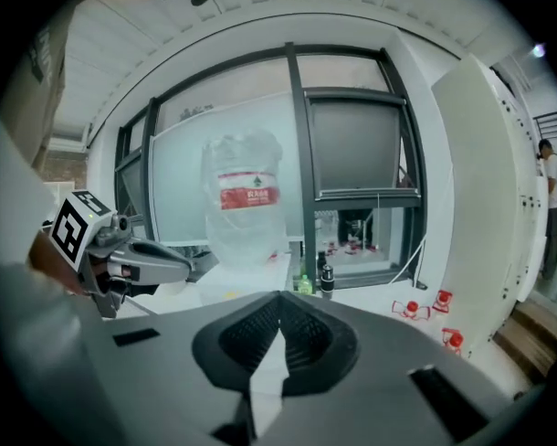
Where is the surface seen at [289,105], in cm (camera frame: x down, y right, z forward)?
(-86.9, 7.6, 82.8)

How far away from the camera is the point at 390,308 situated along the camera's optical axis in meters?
0.625

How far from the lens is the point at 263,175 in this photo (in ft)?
1.236

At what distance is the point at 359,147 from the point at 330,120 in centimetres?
28.8

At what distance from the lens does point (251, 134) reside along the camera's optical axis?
1.146ft

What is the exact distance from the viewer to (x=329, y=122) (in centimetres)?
81.5

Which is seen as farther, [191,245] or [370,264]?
[191,245]

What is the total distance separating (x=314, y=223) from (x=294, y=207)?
19.5 centimetres

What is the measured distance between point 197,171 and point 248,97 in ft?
2.442

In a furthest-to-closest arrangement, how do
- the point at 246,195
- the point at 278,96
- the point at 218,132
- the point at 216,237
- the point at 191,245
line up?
1. the point at 191,245
2. the point at 218,132
3. the point at 278,96
4. the point at 216,237
5. the point at 246,195

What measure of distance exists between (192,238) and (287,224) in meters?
0.913

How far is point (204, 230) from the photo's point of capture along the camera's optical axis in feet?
3.748

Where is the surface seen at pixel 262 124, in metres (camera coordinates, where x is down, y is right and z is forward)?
(-0.731, -0.120, 0.887)

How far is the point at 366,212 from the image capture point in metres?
0.943

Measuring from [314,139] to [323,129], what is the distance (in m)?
0.121

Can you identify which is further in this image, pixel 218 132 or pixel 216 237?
pixel 218 132

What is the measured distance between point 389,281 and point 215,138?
1.399 m

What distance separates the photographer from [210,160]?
359 millimetres

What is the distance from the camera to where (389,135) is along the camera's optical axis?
761 mm

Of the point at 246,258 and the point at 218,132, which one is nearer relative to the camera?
the point at 246,258

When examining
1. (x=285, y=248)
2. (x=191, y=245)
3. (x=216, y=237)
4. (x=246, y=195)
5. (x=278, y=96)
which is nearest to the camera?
(x=246, y=195)

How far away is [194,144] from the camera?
0.992 metres

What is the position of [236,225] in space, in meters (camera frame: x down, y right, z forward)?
(0.007, -0.118, 0.380)
